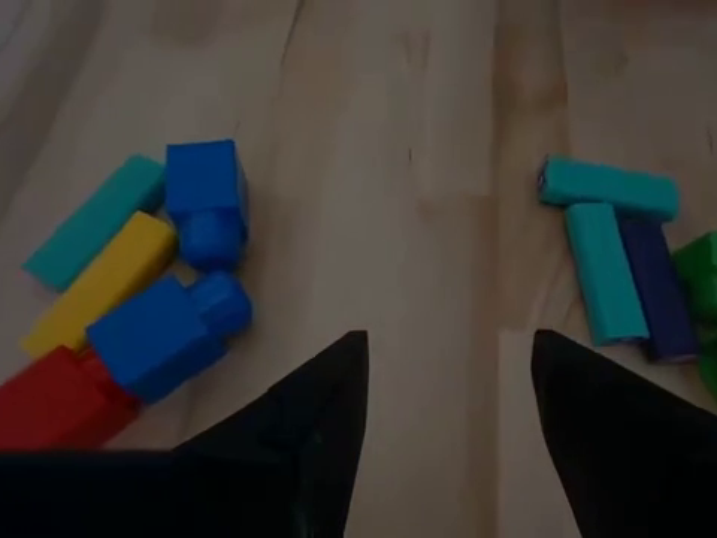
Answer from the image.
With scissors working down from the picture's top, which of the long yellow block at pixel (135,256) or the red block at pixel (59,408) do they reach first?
The long yellow block.
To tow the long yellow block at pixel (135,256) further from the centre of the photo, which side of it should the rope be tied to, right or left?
Left.
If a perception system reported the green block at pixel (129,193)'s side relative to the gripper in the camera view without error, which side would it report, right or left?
Left.
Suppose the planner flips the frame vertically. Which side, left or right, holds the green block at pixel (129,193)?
Left.
